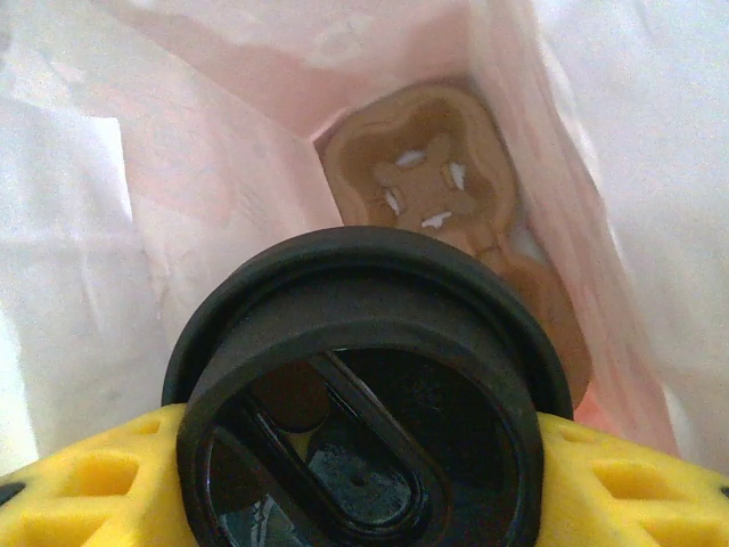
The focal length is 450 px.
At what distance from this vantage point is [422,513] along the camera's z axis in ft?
0.28

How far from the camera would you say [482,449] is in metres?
0.08

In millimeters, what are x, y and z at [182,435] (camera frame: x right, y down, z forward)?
(-32, 29, 76)

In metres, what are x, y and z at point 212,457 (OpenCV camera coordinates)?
(-0.028, 0.033, 0.078)

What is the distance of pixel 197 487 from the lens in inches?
3.06

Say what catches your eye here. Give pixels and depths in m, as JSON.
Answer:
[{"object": "takeout coffee", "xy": [365, 376], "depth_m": 0.080}]

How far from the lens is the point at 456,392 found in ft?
0.26

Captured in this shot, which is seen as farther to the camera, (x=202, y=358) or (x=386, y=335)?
(x=202, y=358)

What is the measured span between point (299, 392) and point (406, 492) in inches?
1.13

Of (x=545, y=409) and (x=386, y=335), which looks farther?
(x=545, y=409)

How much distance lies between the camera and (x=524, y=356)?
90 millimetres

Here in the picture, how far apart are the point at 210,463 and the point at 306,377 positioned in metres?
0.02

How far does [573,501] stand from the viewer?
0.228 feet

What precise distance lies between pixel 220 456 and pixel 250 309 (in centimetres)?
2.7

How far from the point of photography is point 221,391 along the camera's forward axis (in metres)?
0.07

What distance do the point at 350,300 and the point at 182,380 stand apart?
4.3 cm

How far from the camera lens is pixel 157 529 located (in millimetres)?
69
